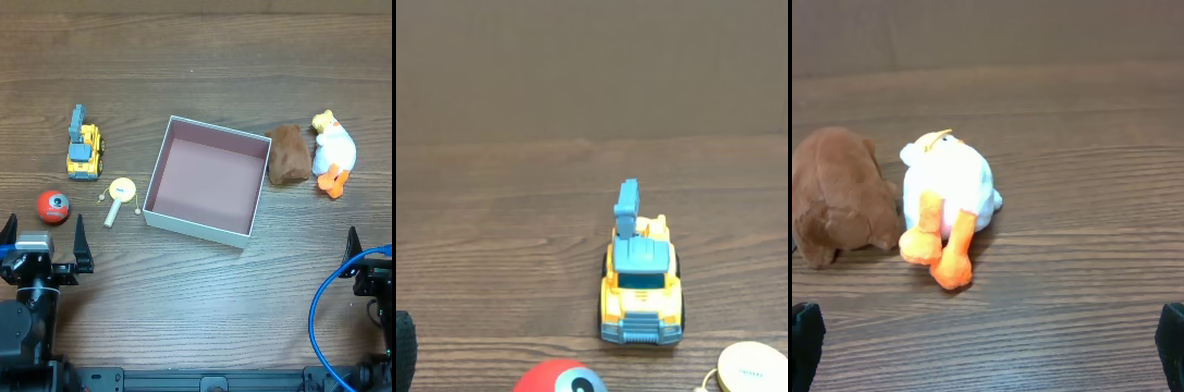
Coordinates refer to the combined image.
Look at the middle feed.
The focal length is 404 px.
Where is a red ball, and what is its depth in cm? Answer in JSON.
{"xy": [563, 391], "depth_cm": 20.3}
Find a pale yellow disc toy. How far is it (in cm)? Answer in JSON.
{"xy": [750, 372], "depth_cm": 26.0}
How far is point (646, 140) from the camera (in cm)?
60.4
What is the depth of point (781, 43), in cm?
54.5
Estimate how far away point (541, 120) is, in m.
0.608
